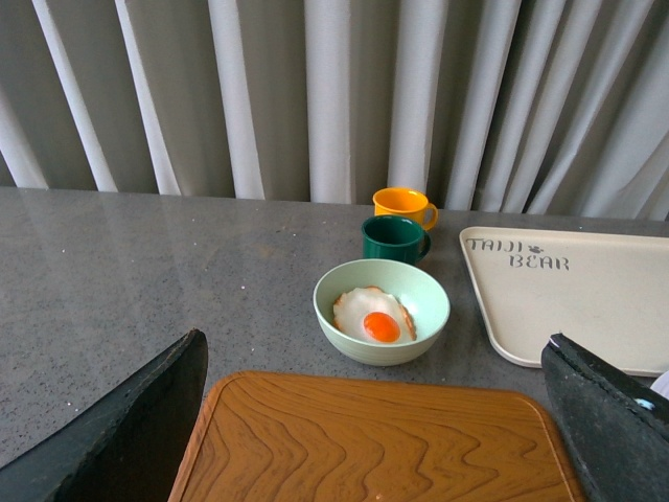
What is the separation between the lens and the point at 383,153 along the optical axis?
26.69 inches

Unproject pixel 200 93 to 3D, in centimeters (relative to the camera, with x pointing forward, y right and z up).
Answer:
(64.6, -20.8, 25.4)

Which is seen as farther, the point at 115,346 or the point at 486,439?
the point at 115,346

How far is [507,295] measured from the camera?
493mm

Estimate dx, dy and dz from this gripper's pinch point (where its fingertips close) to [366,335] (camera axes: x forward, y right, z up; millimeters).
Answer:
(298, 22, -53)

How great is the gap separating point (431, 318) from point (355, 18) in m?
0.39

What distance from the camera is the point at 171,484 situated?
8.5 cm

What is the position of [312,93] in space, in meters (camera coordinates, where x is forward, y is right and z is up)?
(0.603, -0.032, 0.237)

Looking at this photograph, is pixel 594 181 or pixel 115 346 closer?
pixel 115 346

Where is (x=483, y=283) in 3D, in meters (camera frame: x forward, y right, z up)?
(0.512, 0.184, -0.033)

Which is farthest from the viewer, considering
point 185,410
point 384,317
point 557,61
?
point 557,61

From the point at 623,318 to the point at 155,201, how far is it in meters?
0.69

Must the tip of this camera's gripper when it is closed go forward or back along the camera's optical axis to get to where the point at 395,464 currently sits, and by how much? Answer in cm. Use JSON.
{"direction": "forward", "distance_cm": 20.3}

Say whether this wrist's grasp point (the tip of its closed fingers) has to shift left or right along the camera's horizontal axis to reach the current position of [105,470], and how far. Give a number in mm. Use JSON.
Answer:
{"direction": "left", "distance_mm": 44}

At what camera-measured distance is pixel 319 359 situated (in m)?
0.40

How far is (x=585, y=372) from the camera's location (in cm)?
8.4

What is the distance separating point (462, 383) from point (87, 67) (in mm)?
667

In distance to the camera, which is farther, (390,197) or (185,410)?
(390,197)

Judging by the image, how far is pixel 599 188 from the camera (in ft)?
2.15

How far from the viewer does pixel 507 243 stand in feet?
1.95

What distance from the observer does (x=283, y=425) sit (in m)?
0.33

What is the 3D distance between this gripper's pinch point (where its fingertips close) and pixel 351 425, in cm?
25.7

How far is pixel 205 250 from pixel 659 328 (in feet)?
1.80

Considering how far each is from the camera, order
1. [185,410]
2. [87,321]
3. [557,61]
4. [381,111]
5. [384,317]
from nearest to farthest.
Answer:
[185,410]
[384,317]
[87,321]
[557,61]
[381,111]

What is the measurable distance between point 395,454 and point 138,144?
646 millimetres

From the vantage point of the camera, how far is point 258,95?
60.4 cm
